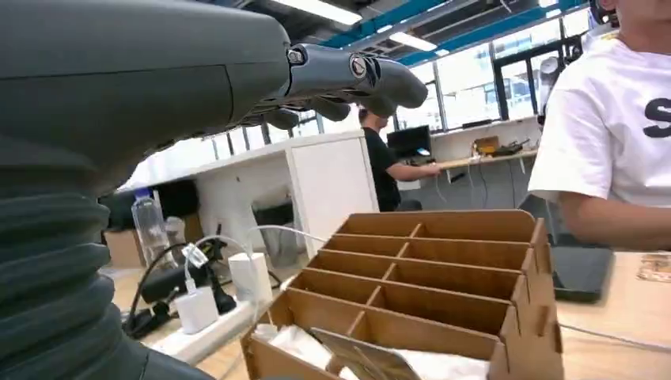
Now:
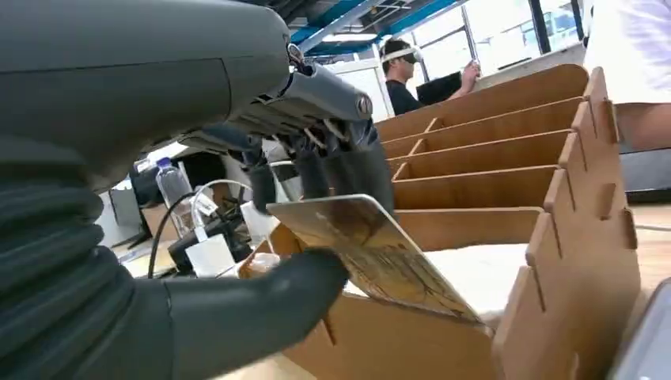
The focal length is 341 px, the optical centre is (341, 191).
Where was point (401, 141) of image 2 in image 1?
[391, 239]
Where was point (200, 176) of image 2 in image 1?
[173, 206]
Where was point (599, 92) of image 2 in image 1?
[542, 237]
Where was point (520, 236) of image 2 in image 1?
[482, 354]
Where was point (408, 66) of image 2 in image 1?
[383, 117]
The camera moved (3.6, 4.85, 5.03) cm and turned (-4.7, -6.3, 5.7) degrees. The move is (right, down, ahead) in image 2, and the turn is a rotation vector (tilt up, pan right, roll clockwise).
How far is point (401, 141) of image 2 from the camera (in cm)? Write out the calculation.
Same point in image 1: (391, 239)
Lens distortion: small
With the camera's turn undone = (391, 239) rotated by (4.7, 6.3, -5.7) degrees = (433, 204)
Disparity in y = 204 - 141 = 63 px
Pixels from centre = 204 - 191 = 13 px
Depth = (focal length · move down - pixels from centre · move ahead) / disparity = (341 · 4.85 - 13 · 5.03) / 63 = (1653.85 - 65.39) / 63 = 1588.46 / 63 = 25.2 cm
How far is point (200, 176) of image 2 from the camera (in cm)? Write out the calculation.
Same point in image 1: (173, 206)
Lens distortion: small
With the camera's turn undone = (173, 206) rotated by (4.7, 6.3, -5.7) degrees = (218, 192)
Disparity in x = 218 - 200 = 18 px
Pixels from centre = 218 - 341 = -123 px
Depth = (focal length · move right - pixels from centre · move ahead) / disparity = (341 · 3.6 - (-123) · 5.03) / 18 = (1227.6 - (-618.69)) / 18 = 1846.29 / 18 = 102.6 cm
